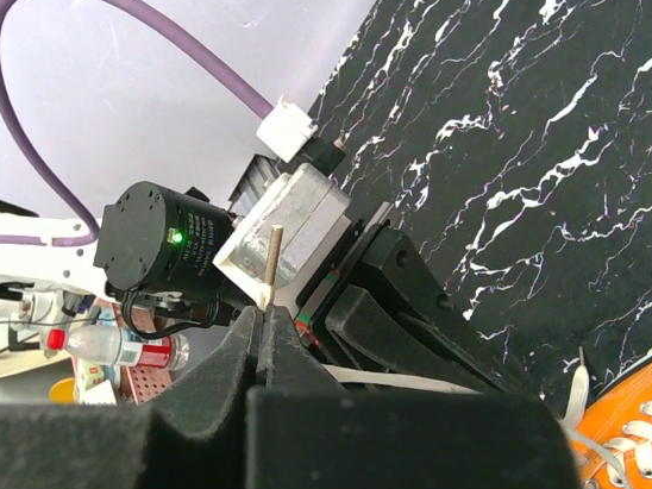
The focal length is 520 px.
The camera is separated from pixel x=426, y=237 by 21.5in.
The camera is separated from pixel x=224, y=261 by 7.9in.
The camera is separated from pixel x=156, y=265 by 9.3in.
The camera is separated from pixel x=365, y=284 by 9.5in.
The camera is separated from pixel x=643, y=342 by 14.9in.
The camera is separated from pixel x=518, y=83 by 19.8in.
